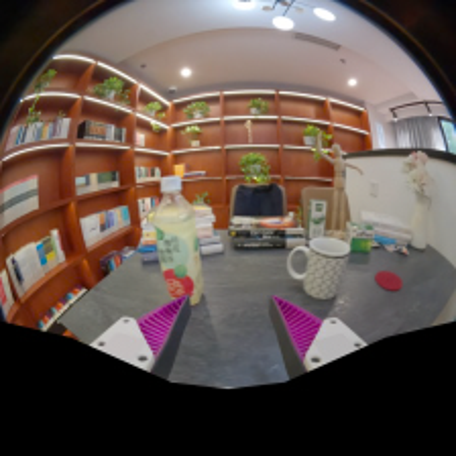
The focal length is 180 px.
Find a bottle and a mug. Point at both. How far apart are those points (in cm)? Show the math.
Bottle: pixel (178, 245), depth ≈ 24.6 cm
Mug: pixel (320, 267), depth ≈ 25.9 cm
Gap in the image plane ≈ 22.6 cm
Depth gap = 25.9 - 24.6 = 1.3 cm
Straight-line distance = sqrt(gap in the image plane^2 + depth gap^2) = sqrt(22.6^2 + 1.3^2) = 22.6 cm
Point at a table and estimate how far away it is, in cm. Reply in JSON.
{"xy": [235, 306], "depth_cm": 28.0}
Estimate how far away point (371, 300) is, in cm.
22.7
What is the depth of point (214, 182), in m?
2.59
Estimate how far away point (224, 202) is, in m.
2.64
